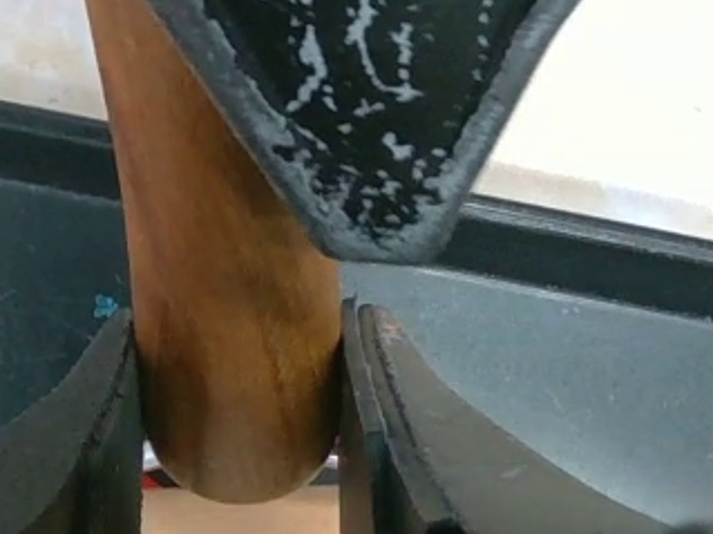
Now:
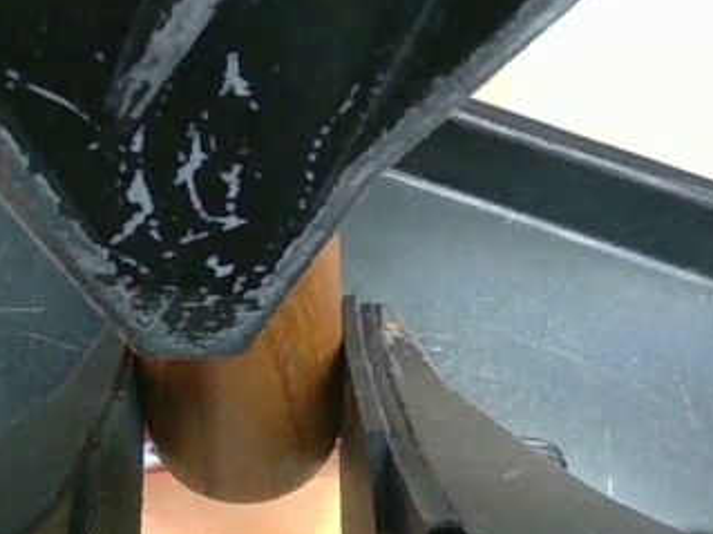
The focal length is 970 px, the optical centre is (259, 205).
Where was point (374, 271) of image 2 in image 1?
hidden
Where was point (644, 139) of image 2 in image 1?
[497, 167]
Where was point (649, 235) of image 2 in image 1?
[506, 260]
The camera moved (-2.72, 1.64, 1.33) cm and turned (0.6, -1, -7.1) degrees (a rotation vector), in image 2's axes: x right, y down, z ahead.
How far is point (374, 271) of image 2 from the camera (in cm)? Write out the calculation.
Same point in image 1: hidden, so can't triangulate
Depth by eye ≈ 22.5 cm
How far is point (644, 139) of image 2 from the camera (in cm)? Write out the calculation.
Same point in image 1: (497, 167)
Lens distortion: small
With the camera's turn undone = (497, 167) rotated by (-0.6, 1, 7.1) degrees = (517, 208)
Disparity in x = 517 − 644 = -127 px
Pixels from centre = 517 − 259 = 258 px
Depth = (focal length × move right − pixels from centre × move ahead) ÷ disparity = (970 × (-2.72) − 258 × 1.33) ÷ (-127) = (-2638.4 − 343.14) ÷ (-127) = -2981.54 ÷ (-127) = 23.5 cm
